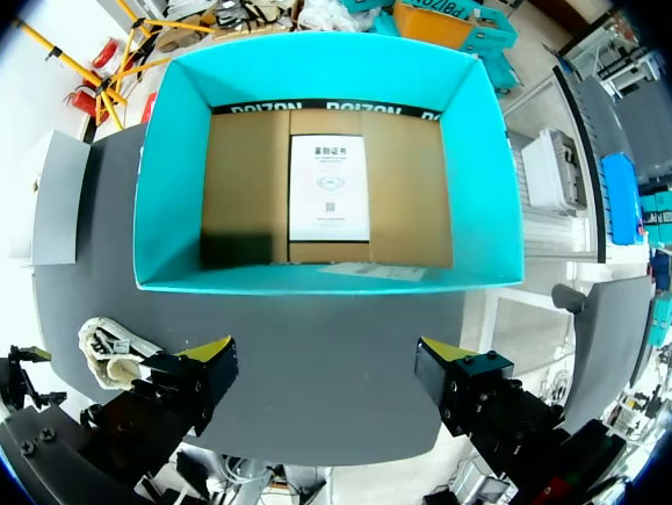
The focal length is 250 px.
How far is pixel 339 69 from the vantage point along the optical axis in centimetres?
25.7

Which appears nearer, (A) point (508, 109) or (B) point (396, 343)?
(B) point (396, 343)

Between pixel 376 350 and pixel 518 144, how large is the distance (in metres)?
1.484

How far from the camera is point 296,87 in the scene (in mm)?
291

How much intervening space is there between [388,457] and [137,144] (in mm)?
809

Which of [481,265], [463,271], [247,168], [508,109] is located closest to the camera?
[481,265]

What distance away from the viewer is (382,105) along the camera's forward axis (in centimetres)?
32.8

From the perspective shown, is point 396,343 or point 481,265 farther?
point 396,343

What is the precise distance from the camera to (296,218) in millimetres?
346

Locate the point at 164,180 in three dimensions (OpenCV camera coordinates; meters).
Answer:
(-0.203, -0.087, 0.230)

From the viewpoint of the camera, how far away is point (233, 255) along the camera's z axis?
339 millimetres

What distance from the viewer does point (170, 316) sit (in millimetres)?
337

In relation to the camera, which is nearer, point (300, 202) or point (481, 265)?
point (481, 265)

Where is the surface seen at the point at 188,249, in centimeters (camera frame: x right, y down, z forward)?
(-20.4, -0.6, 29.7)

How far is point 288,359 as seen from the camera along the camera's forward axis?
34.6cm

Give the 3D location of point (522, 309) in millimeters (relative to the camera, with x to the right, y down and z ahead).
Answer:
(1123, 332, 1126)

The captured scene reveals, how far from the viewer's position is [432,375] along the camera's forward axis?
0.297ft

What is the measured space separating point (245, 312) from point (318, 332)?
11.4 cm

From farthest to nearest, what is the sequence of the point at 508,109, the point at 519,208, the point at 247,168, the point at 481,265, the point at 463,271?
1. the point at 508,109
2. the point at 247,168
3. the point at 463,271
4. the point at 481,265
5. the point at 519,208

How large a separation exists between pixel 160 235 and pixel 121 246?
0.230 meters

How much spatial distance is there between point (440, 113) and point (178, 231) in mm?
431

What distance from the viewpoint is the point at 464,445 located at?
1113mm

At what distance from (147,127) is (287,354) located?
1.190ft
